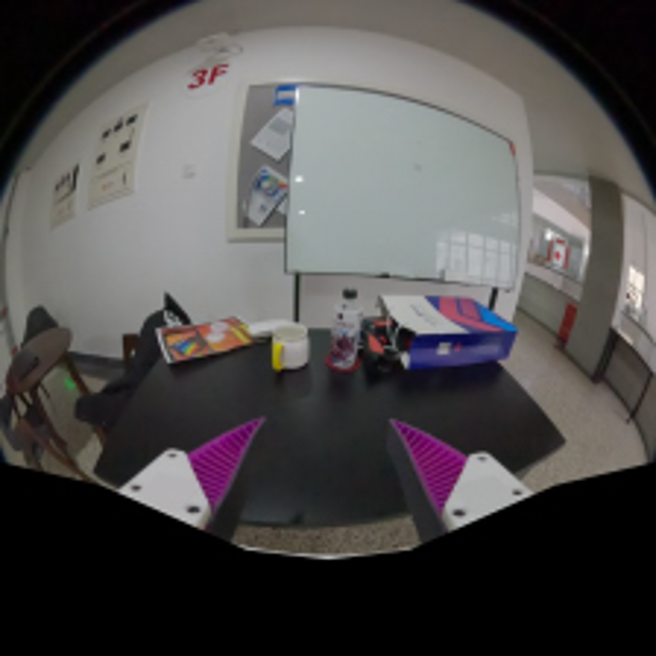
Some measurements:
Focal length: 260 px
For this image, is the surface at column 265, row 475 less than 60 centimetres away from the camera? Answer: Yep
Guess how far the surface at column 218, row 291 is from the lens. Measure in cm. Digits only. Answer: 145.3
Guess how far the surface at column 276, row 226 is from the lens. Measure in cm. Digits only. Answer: 131.6
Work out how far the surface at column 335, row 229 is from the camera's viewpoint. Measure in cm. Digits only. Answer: 96.3
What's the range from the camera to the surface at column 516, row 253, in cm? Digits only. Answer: 105.7
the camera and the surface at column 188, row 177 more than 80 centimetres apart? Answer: Yep
